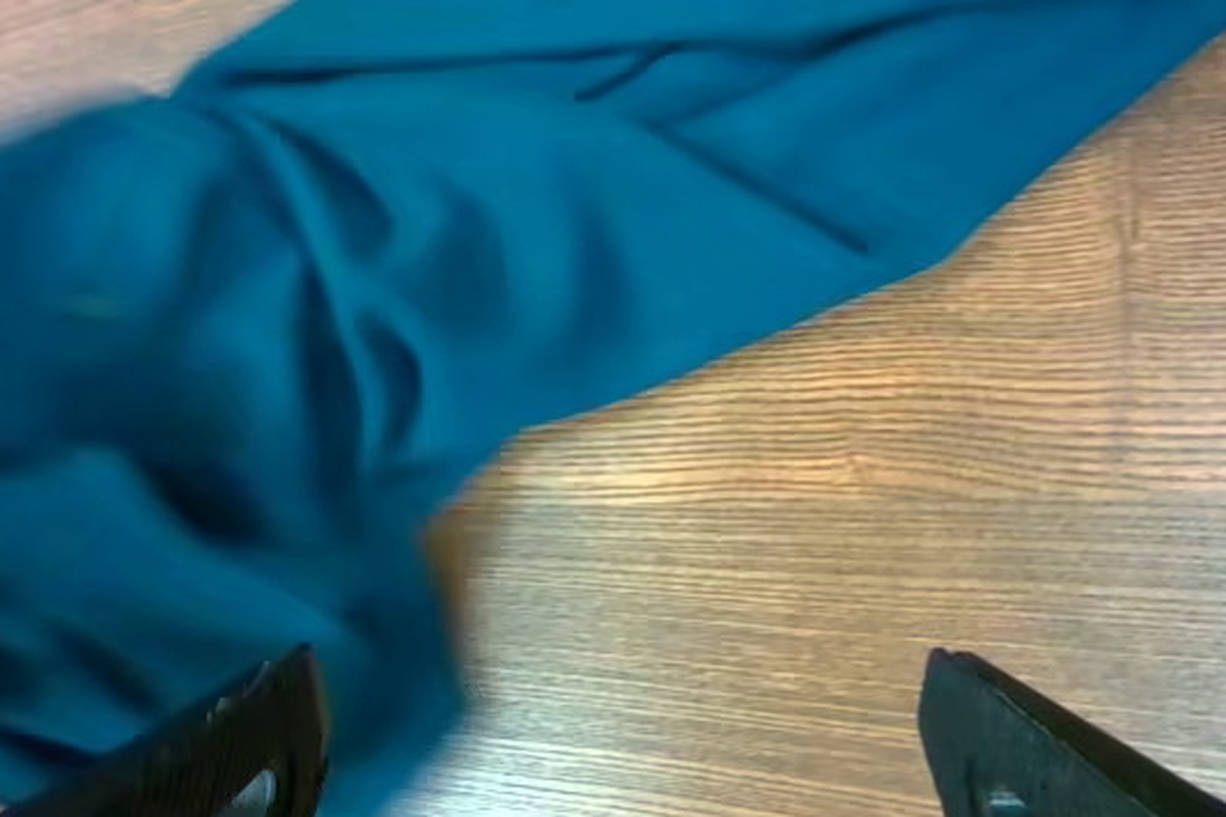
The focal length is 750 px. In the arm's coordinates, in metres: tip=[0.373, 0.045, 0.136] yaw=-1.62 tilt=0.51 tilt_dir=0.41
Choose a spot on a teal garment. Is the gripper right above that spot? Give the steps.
Teal garment: at (460, 209)
Going straight down, the gripper lands at: (753, 533)
Error right in the picture ≈ -0.101 m
Error up in the picture ≈ 0.109 m
Picture right, in the arm's axes = (cos(yaw), sin(yaw)) = (cos(-1.62), sin(-1.62)) = (-0.049, -0.999)
Picture up, in the arm's axes = (-sin(yaw), cos(yaw)) = (0.999, -0.049)
Move = error right * picture right + error up * picture up = -0.101 * (-0.049, -0.999) + 0.109 * (0.999, -0.049) = (0.114, 0.096) m
New position = tip + move = (0.373, 0.045) + (0.114, 0.096) = (0.487, 0.141) m
Distance to move = sqrt(0.114^2 + 0.096^2) = 0.149 m
Lined up (within 0.02 m)? 0.149 >= 0.02, so no
